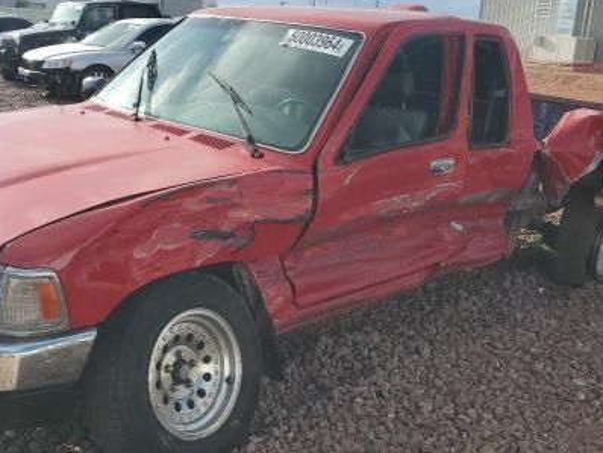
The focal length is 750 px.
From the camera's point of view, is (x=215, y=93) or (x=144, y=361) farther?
(x=215, y=93)

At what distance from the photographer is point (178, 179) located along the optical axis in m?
2.97

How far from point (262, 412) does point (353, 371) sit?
0.66 meters

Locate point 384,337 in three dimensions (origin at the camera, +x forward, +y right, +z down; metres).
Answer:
(4.48, 0.49, 0.66)

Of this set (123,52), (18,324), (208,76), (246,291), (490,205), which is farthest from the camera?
(123,52)

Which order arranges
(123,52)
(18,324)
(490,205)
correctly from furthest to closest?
(123,52)
(490,205)
(18,324)

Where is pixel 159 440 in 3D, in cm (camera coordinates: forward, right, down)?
(287, -55, 83)

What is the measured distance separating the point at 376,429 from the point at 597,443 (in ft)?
3.48

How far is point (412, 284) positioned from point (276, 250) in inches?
45.6

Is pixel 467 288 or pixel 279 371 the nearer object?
pixel 279 371

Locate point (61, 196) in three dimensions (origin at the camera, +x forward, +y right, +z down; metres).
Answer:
(2.78, -0.91, -0.12)

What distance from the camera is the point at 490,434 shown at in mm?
3616

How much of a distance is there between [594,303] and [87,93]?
12.6 ft

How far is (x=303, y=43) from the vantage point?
12.6 feet

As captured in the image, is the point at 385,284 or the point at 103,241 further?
the point at 385,284

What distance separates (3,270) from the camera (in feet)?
8.07

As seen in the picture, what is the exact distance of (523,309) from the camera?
520 centimetres

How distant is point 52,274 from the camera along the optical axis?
250 cm

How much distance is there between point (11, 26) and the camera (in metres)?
22.8

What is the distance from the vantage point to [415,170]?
387cm

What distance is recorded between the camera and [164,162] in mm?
3155

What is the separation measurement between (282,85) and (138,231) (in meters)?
1.33

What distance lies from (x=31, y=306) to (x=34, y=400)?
0.35 m
